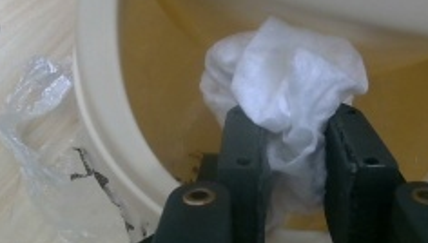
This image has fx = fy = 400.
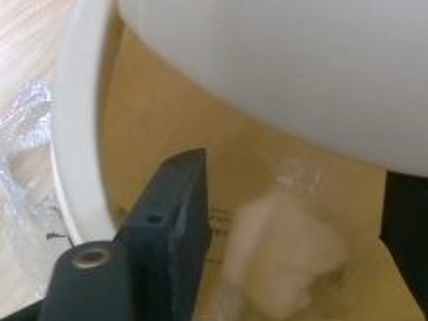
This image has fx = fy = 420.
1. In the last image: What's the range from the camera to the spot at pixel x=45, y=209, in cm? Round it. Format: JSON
{"estimate_cm": 24}
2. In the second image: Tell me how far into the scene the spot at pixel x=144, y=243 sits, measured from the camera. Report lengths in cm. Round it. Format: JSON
{"estimate_cm": 7}
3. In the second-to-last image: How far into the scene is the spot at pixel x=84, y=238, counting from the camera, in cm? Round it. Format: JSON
{"estimate_cm": 23}
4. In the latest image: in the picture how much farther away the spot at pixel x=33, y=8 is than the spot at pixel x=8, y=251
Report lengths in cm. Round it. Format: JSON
{"estimate_cm": 8}
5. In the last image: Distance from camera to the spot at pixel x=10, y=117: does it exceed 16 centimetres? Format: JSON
{"estimate": true}
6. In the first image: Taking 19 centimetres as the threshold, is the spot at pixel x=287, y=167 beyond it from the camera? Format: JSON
{"estimate": false}
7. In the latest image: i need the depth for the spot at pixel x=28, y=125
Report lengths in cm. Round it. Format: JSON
{"estimate_cm": 25}
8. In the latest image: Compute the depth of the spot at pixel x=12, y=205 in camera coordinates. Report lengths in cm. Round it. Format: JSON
{"estimate_cm": 24}
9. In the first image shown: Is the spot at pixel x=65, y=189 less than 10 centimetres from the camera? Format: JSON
{"estimate": false}
